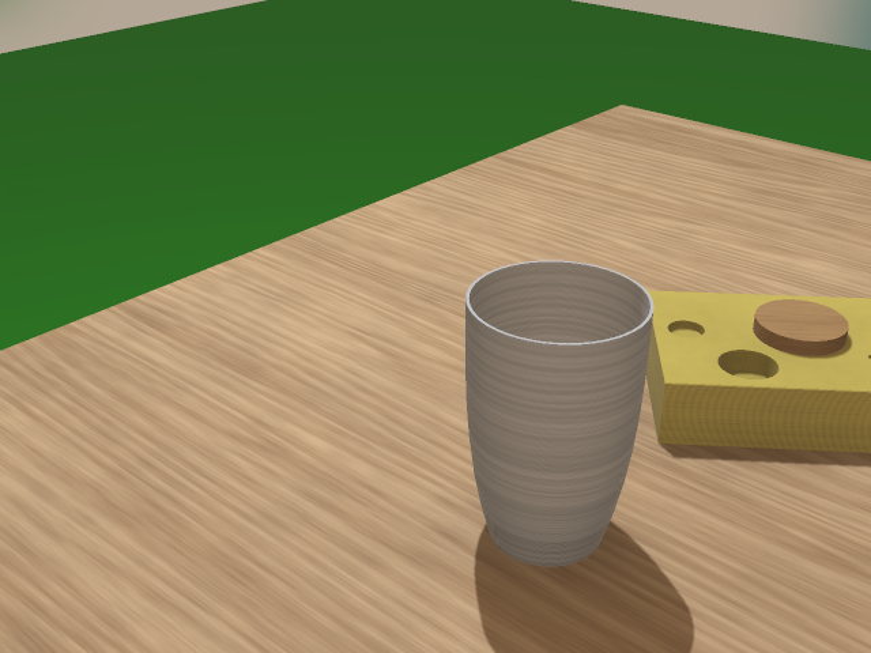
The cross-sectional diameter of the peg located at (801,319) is 4.8 centimeters.
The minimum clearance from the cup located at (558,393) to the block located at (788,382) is 6.0 centimeters.
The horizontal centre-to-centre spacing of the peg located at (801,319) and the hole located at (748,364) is 4.8 centimeters.
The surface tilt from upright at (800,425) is 0°.
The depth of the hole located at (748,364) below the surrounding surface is 1.2 centimeters.
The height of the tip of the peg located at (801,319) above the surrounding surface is 0.9 centimeters.
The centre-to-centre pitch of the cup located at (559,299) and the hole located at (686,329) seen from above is 15.2 centimeters.
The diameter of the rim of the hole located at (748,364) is 3.0 centimeters.
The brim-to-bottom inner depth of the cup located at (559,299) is 11.0 centimeters.
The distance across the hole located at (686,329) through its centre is 2.0 centimeters.
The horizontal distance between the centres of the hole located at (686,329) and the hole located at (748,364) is 4.5 centimeters.
